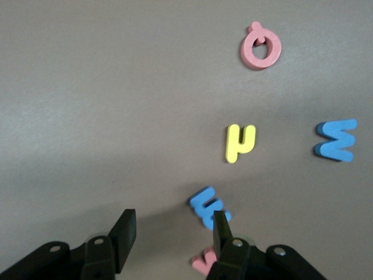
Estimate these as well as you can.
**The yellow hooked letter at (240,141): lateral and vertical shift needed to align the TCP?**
5.7cm to the right, 5.9cm up

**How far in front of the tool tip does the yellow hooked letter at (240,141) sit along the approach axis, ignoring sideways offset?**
4.6cm

